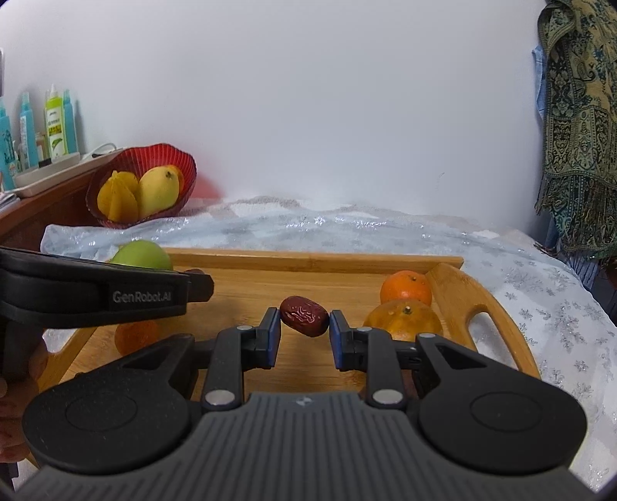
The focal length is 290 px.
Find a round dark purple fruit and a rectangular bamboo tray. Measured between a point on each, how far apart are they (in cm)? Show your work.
Round dark purple fruit: at (307, 317), depth: about 14.3 cm
Rectangular bamboo tray: at (251, 280), depth: about 26.8 cm
Offset in the image plane: about 5.2 cm
Depth offset = 26.8 - 14.3 = 12.5 cm
Total distance = sqrt(offset in the image plane^2 + depth offset^2) = sqrt(5.2^2 + 12.5^2) = 13.5 cm
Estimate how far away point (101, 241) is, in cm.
33.1
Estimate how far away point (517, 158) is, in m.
0.464
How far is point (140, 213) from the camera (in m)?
0.407
